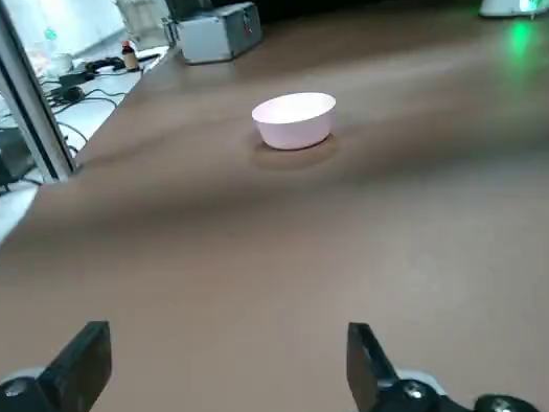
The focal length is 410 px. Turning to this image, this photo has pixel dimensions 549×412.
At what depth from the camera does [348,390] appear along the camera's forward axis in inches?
10.16

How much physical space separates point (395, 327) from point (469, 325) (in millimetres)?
48

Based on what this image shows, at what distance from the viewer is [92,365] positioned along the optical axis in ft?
0.403

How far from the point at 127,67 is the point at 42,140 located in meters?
0.865

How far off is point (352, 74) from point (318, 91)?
10.5 cm

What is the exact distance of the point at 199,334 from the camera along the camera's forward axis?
0.315 metres

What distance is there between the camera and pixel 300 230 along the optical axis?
40.7 centimetres

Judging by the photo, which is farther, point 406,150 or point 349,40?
point 349,40

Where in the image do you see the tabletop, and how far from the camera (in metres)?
(231, 253), 0.394 metres

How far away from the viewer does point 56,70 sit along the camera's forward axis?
136.9 cm

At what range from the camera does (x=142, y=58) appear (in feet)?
4.801

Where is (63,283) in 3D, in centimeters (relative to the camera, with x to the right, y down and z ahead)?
(-21.1, 7.8, 39.5)

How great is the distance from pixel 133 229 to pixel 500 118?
488 millimetres

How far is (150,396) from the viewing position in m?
0.275

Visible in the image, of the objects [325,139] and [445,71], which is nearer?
[325,139]

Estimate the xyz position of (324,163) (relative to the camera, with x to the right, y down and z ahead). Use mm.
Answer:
(63, -54, 519)

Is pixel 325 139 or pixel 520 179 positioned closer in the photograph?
pixel 520 179

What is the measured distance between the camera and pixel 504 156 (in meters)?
0.461
